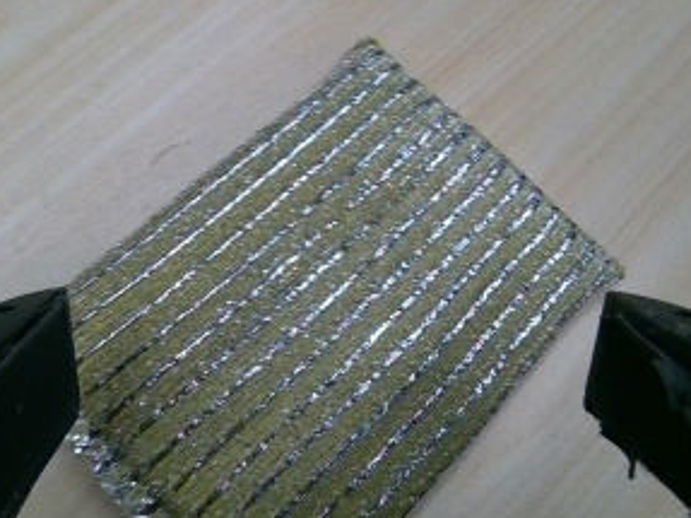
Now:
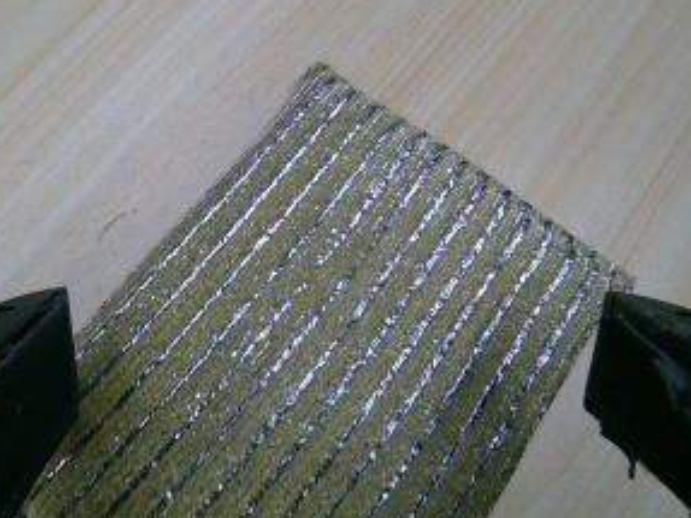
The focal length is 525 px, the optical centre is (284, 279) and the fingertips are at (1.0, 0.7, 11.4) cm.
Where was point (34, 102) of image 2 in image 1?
[109, 33]
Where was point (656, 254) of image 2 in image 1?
[649, 253]
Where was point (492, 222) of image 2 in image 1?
[506, 196]
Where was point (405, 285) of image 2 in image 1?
[422, 237]
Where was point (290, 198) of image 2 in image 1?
[330, 148]
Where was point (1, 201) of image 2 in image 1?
[69, 116]
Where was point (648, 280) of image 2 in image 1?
[640, 276]
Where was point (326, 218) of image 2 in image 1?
[360, 169]
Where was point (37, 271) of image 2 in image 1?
[94, 182]
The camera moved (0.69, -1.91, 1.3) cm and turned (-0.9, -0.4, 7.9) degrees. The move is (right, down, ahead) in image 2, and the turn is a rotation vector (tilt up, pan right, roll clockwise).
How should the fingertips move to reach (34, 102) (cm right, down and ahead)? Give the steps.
In image 1: (109, 33)
Lens distortion: small
Without the rotation = (109, 33) rotated by (0.9, 0.4, -7.9) degrees = (79, 50)
Shift in y = 50 - 102 = -52 px
Pixels from centre = 50 - 279 = -229 px
Depth = (focal length * move down - pixels from centre * move ahead) / shift = (525 * (-1.91) - (-229) * 1.3) / (-52) = (-1002.75 - (-297.7)) / (-52) = -705.05 / (-52) = 13.6 cm
Right of the camera = (x - centre x) * depth / focal length = (34 - 284) * 13.6 / 525 = -6.5 cm
Down from the camera = (y - centre y) * depth / focal length = (102 - 279) * 13.6 / 525 = -4.6 cm
Offset = (right, down, depth) - fingertips = (-6.5, -4.6, 13.6) - (1.0, 0.7, 11.4) = (-7.5, -5.3, 2.2) cm
Would the fingertips close on that exact spot? no
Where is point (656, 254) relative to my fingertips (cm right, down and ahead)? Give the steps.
In image 1: (649, 253)
Lens distortion: small
Without the rotation = (649, 253) rotated by (0.9, 0.4, -7.9) degrees = (647, 194)
Shift in y = 194 - 254 = -60 px
Pixels from centre = 194 - 279 = -85 px
Depth = (focal length * move down - pixels from centre * move ahead) / shift = (525 * (-1.91) - (-85) * 1.3) / (-60) = (-1002.75 - (-110.5)) / (-60) = -892.25 / (-60) = 14.9 cm
Right of the camera = (x - centre x) * depth / focal length = (656 - 284) * 14.9 / 525 = 10.6 cm
Down from the camera = (y - centre y) * depth / focal length = (254 - 279) * 14.9 / 525 = -0.7 cm
Offset = (right, down, depth) - fingertips = (10.6, -0.7, 14.9) - (1.0, 0.7, 11.4) = (9.6, -1.4, 3.5) cm
Would the fingertips close on that exact spot? no
